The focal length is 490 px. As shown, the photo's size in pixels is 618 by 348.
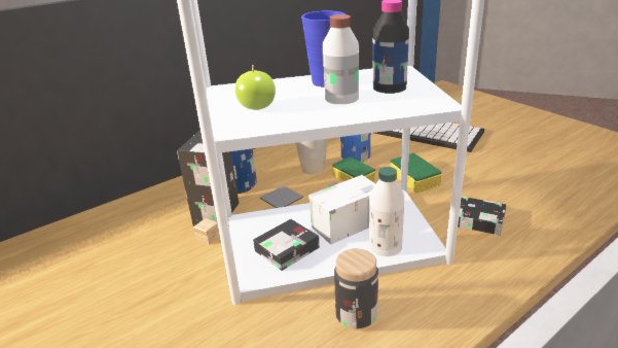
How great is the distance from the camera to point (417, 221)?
933 mm

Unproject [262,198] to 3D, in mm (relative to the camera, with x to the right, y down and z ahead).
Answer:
(-99, 53, 1066)

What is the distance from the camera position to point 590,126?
1296mm

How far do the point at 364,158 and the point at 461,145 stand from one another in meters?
0.459

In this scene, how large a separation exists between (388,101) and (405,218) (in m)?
0.284

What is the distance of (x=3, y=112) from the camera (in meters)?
1.013

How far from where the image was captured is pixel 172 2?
1.134 meters

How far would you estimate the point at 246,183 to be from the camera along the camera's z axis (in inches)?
42.66

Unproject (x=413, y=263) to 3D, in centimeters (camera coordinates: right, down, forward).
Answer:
(18.3, 15.4, 83.8)

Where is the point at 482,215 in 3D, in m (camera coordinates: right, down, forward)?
(0.335, 0.080, 0.924)

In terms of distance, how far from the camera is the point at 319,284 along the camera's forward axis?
0.820 metres

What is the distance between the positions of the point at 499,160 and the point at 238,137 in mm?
743

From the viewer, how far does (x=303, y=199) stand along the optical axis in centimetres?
106.0

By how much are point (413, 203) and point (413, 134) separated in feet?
1.093

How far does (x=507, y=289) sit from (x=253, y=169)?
0.577 m

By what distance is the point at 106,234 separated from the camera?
99.0 centimetres

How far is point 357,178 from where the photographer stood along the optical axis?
943 mm
